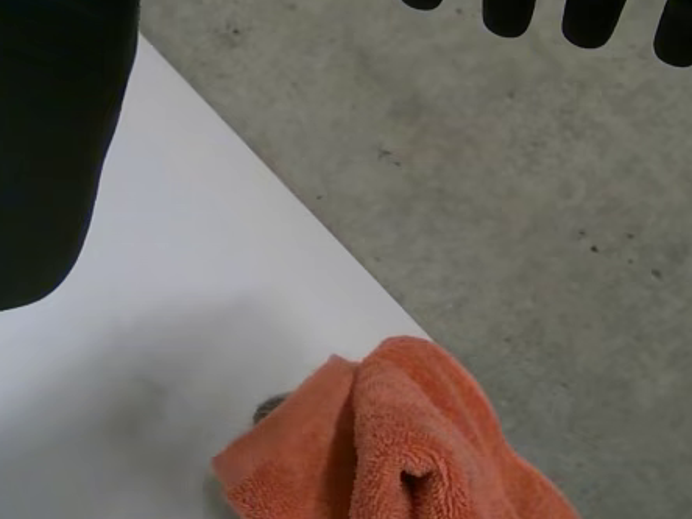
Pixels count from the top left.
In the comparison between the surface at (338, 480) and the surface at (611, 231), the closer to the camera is the surface at (338, 480).
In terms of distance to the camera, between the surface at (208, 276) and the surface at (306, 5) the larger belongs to the surface at (306, 5).
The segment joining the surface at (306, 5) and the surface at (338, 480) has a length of fifty-one centimetres.
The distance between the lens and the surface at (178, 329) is thirty-nine centimetres.
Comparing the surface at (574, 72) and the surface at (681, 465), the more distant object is the surface at (681, 465).
